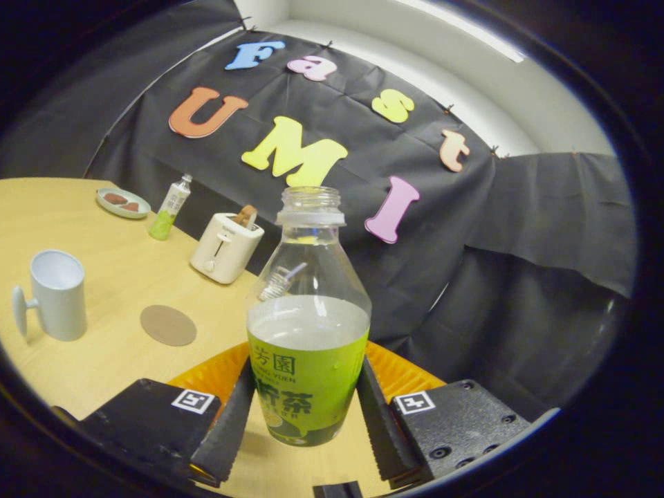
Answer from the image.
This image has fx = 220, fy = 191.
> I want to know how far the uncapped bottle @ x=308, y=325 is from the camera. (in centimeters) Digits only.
8.7
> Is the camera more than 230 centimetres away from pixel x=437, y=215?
no
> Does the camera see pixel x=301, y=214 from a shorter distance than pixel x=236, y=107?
yes
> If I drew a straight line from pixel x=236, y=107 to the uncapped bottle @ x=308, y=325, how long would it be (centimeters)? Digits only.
100.6
